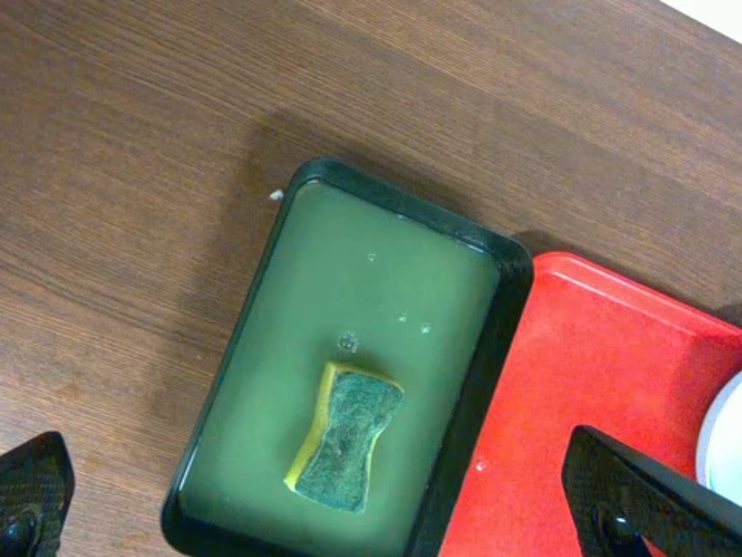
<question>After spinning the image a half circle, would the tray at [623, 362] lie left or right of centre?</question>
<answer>Left</answer>
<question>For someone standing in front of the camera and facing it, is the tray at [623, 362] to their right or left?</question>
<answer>Left</answer>
